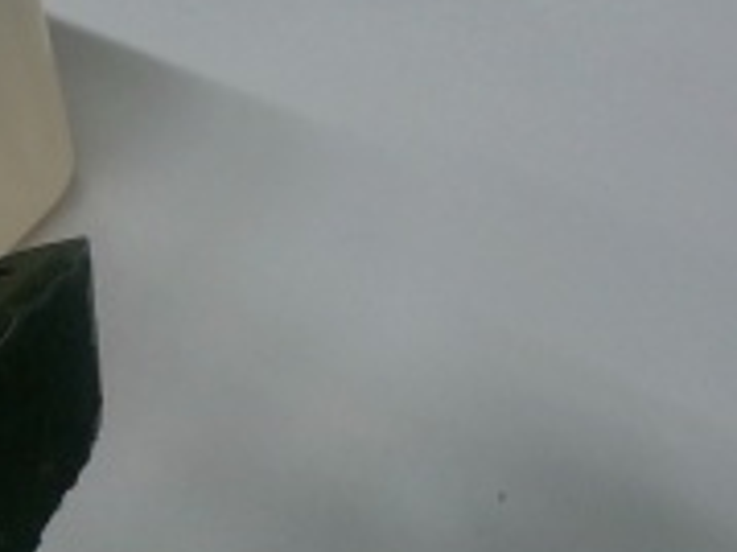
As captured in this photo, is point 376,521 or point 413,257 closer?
point 376,521

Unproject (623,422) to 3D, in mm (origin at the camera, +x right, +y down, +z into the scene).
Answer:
(56, 32, 199)

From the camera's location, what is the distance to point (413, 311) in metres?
0.217

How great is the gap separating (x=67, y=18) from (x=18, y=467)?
0.240 meters

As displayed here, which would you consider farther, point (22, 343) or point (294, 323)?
point (294, 323)

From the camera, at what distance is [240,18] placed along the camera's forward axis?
0.932 ft

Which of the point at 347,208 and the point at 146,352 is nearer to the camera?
the point at 146,352

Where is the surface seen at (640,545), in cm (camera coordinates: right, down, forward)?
(5.5, 5.4, 18.3)

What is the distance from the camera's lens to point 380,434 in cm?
19.8

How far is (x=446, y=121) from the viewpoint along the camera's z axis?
25.5 cm

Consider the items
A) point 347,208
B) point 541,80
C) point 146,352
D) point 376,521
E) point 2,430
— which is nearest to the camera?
point 2,430

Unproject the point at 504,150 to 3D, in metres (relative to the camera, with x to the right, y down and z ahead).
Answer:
(0.038, -0.035, 0.248)

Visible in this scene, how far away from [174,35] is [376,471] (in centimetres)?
15.9

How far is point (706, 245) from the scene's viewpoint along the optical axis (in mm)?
228

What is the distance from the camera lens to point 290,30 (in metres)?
0.280

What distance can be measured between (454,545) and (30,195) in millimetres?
128

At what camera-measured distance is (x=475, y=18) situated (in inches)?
11.14

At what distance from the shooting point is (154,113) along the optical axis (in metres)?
0.258

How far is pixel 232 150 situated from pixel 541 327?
98mm

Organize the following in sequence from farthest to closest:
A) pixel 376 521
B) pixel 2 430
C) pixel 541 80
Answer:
pixel 541 80, pixel 376 521, pixel 2 430

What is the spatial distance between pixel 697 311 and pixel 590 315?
26 millimetres

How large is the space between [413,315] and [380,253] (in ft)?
0.066

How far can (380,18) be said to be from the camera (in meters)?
0.283
